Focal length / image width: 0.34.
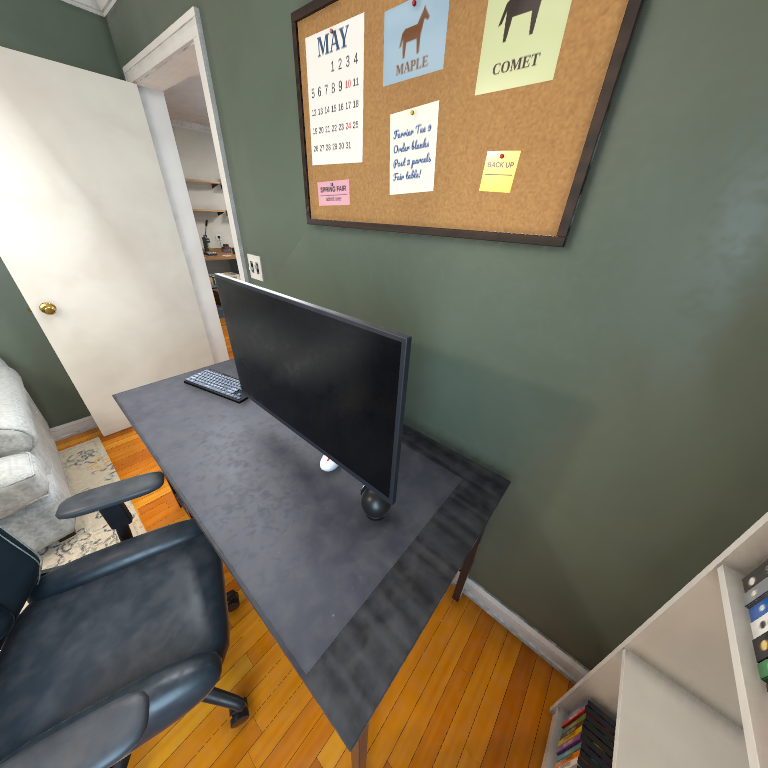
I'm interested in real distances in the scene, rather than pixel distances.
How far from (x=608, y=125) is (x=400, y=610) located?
1029 mm

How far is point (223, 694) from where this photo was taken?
923 mm

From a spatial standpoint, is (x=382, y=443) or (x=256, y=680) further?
(x=256, y=680)

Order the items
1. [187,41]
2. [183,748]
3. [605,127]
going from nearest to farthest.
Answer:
[605,127] → [183,748] → [187,41]

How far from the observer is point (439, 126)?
70.5cm

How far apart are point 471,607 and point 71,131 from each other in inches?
119.74

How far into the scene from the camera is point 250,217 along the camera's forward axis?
1.372 metres

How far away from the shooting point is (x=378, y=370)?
547 millimetres

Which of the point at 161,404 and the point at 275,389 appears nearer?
the point at 275,389

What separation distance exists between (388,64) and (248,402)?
1.174 m

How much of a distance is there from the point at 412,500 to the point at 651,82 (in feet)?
3.240

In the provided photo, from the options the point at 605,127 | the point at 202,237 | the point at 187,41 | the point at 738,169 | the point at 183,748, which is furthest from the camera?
the point at 202,237

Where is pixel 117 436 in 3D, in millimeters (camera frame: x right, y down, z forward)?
(-1923, 379, 2086)

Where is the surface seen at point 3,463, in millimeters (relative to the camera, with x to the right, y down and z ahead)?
(-1579, 330, 1200)

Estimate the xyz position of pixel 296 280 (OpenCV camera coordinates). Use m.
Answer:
(-0.398, -0.471, 1.316)

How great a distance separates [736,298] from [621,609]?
0.902 metres

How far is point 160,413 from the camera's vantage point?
3.736 feet

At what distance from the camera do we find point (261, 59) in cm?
99.4

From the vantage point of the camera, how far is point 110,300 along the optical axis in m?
1.834

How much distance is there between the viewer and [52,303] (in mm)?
1653

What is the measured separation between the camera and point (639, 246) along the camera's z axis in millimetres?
564

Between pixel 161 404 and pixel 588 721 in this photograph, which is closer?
pixel 588 721

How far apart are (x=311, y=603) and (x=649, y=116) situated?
1.114 m
